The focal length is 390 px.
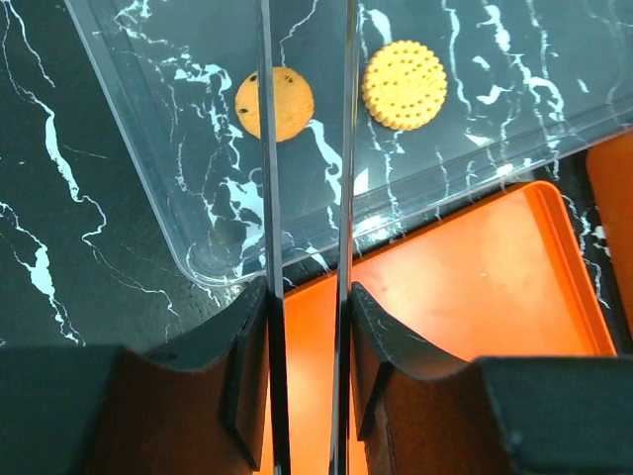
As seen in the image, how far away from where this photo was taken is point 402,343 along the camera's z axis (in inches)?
3.41

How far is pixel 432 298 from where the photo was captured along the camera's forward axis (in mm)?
242

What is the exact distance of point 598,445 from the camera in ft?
0.099

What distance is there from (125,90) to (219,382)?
0.196 m

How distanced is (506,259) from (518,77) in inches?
4.46

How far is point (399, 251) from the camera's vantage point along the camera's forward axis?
23.6 cm

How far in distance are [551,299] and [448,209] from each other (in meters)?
0.094

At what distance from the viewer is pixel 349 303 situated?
5.21 inches

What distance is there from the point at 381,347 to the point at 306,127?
168mm

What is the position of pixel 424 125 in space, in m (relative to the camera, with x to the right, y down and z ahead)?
(0.065, -0.070, 0.232)

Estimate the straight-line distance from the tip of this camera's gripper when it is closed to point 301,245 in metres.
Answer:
0.084

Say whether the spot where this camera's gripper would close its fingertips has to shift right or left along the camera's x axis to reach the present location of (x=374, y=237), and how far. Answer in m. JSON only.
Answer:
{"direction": "right", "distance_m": 0.036}

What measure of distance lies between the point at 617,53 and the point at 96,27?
0.310 meters

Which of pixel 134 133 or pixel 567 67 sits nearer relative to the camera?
pixel 134 133

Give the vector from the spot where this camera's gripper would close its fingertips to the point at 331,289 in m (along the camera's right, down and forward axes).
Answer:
(0.010, 0.010, 0.085)

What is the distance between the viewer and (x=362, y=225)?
232mm

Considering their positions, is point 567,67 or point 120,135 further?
point 567,67

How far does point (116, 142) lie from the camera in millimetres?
215

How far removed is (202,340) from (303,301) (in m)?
0.148

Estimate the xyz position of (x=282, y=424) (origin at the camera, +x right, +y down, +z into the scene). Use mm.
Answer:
(-10, 52, 109)

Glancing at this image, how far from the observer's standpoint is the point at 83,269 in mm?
219

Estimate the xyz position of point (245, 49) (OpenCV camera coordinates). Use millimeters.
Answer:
(-41, -108, 217)

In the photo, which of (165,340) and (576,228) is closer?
(165,340)

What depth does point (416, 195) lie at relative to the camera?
23.6 cm

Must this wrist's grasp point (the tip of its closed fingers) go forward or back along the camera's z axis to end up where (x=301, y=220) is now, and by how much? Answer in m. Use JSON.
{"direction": "forward", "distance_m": 0.080}
